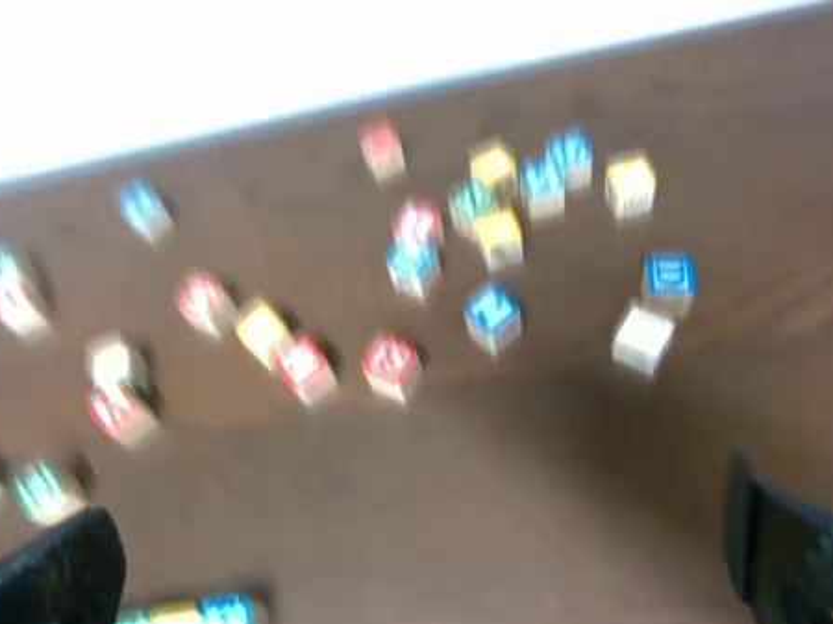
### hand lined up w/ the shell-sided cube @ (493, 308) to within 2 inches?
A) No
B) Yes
A

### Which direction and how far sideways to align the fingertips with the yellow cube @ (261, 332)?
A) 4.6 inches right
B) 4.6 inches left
B

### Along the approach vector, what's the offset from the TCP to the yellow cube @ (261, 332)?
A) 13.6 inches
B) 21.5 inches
A

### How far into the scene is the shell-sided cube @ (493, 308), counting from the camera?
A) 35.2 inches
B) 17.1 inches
B

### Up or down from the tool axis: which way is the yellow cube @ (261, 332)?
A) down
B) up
A

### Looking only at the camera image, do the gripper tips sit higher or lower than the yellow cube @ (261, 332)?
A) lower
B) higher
A

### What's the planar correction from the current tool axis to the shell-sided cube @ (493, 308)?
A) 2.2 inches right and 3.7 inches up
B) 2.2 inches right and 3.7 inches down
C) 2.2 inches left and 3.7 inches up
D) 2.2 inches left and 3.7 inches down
B

